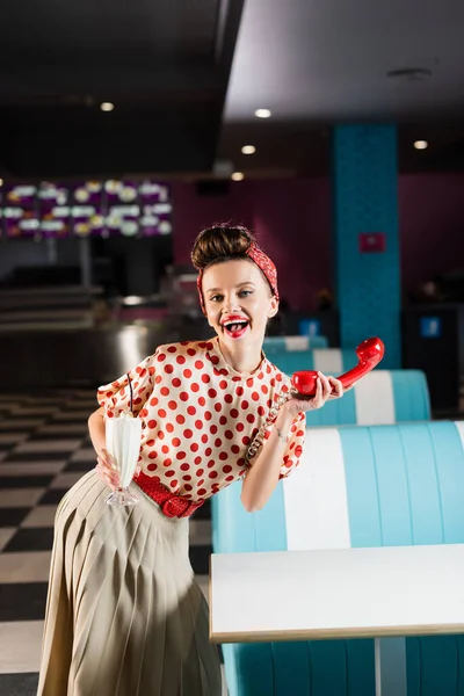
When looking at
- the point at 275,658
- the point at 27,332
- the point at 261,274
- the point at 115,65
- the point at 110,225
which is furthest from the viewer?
the point at 110,225

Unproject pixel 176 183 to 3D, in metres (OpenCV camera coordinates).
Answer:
(-0.76, -2.27, 12.12)

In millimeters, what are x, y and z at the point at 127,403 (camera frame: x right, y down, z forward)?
(-190, 100, 1588)

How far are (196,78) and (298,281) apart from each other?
5398 millimetres

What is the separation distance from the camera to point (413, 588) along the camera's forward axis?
1.54 meters

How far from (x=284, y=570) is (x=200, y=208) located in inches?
429

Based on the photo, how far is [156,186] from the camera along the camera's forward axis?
39.2 feet

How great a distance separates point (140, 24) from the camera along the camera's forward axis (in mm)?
6098

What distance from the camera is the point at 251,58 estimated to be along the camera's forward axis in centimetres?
498

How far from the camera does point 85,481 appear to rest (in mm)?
1664

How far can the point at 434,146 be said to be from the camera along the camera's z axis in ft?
30.0

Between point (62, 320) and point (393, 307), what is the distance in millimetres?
3978

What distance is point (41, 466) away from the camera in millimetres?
5762

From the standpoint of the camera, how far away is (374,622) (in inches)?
55.1

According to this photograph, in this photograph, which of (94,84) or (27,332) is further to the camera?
(27,332)

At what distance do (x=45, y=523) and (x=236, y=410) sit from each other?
3080 mm

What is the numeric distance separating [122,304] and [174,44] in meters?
5.02

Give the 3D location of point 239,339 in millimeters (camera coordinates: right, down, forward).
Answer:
(13, -15, 1498)

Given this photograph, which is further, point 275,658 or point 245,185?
point 245,185

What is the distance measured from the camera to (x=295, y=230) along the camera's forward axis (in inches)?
487

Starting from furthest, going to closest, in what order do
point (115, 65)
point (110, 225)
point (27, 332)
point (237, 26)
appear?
point (110, 225) → point (27, 332) → point (115, 65) → point (237, 26)

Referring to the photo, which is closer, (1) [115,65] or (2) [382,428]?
(2) [382,428]

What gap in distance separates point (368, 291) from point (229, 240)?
640 centimetres
